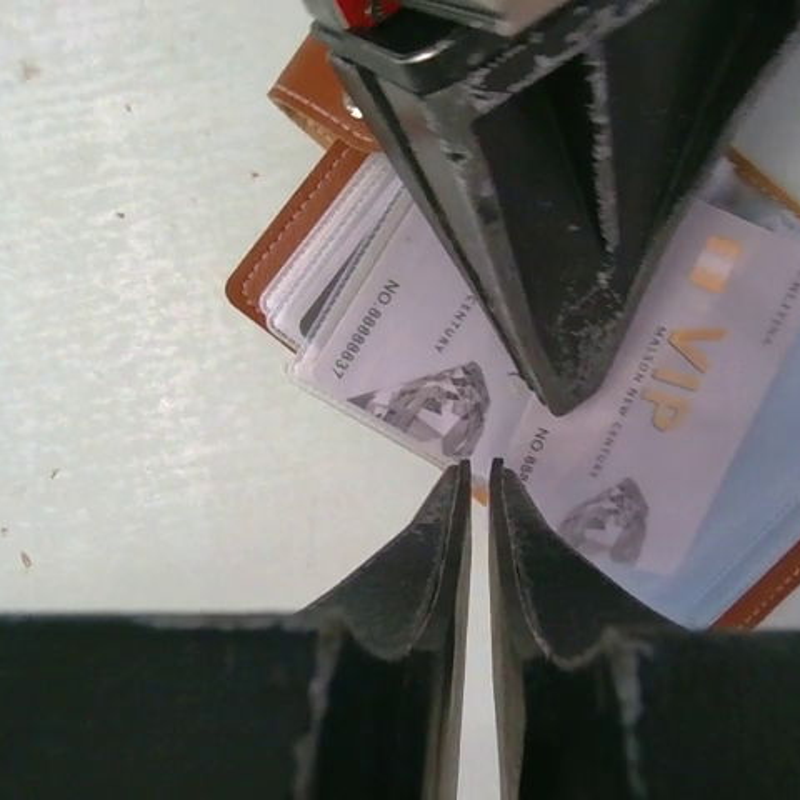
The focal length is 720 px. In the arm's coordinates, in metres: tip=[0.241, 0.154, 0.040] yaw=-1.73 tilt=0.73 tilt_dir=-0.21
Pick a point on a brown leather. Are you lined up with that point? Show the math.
Brown leather: pixel (305, 92)
Spot straight below the gripper: (475, 461)
Gap right in the image ≈ -0.035 m
Gap up in the image ≈ 0.079 m
Image right, in the arm's axes = (cos(yaw), sin(yaw)) = (cos(-1.73), sin(-1.73)) = (-0.159, -0.987)
Image up, in the arm's axes = (-sin(yaw), cos(yaw)) = (0.987, -0.159)
Move = gap right * image right + gap up * image up = -0.035 * (-0.159, -0.987) + 0.079 * (0.987, -0.159) = (0.084, 0.022) m
Goal = tip + move = (0.241, 0.154) + (0.084, 0.022) = (0.325, 0.176) m
Length of the move = sqrt(0.084^2 + 0.022^2) = 0.087 m
Lined up (within 0.02 m)? 0.087 >= 0.02, so no
